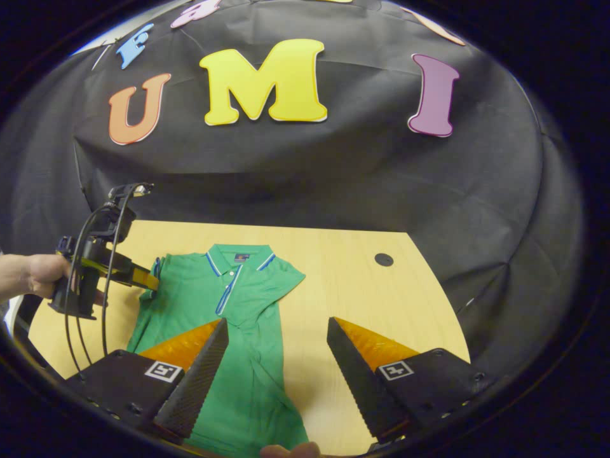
The surface at x=201, y=280 — depth?
A. 0.79 meters
B. 0.39 meters
C. 0.19 meters
D. 1.59 meters
Answer: B.
Camera distance of the surface at x=142, y=264?
A. 0.57 meters
B. 0.40 meters
Answer: B.
how far away is the surface at x=205, y=318 from the camera in this shot
A. 0.12 meters
B. 0.31 meters
C. 0.20 meters
Answer: B.
I need the actual distance from the surface at x=201, y=280 to the surface at x=237, y=200, not the on-screen one.
A. 0.67 meters
B. 0.33 meters
Answer: B.
Which is more close to camera, the surface at x=310, y=287 or the surface at x=237, y=200?
A. the surface at x=310, y=287
B. the surface at x=237, y=200
Answer: A.
